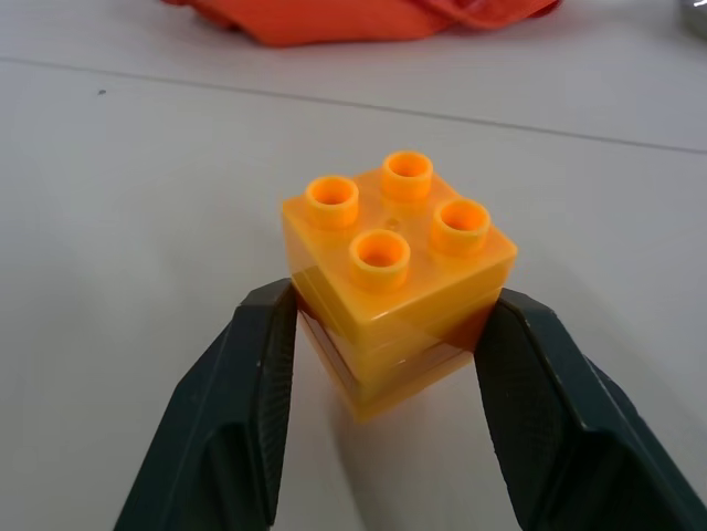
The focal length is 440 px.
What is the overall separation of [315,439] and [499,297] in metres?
0.05

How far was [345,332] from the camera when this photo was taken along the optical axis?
0.257 ft

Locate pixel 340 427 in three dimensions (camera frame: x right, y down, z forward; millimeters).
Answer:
(-3, 36, 97)

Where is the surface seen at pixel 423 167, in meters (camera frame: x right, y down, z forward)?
(0.014, -0.021, 0.090)

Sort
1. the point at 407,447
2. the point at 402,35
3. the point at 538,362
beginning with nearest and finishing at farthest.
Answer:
1. the point at 538,362
2. the point at 407,447
3. the point at 402,35

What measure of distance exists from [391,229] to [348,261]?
1.1 centimetres

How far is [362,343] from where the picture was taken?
2.95 inches

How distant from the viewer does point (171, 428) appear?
2.37 inches

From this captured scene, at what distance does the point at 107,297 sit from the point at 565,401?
12.1cm

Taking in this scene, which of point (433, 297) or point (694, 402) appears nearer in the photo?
point (433, 297)

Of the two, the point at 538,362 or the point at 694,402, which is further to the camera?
the point at 694,402

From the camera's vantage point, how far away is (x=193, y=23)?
11.01 inches

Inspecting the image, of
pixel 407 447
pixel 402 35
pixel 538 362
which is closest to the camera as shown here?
pixel 538 362

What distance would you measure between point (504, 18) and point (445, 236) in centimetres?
26.6

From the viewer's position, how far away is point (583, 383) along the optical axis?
0.06 metres

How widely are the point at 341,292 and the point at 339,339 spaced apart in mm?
13

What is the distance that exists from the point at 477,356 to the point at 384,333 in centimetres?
2.9

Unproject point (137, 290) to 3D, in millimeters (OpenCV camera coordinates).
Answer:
(-64, 7, 128)

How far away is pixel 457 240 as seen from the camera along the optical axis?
7.5 centimetres

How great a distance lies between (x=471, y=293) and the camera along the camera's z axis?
0.256ft

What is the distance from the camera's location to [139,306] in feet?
0.41

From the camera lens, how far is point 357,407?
92 millimetres

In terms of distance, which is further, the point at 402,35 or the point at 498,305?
the point at 402,35
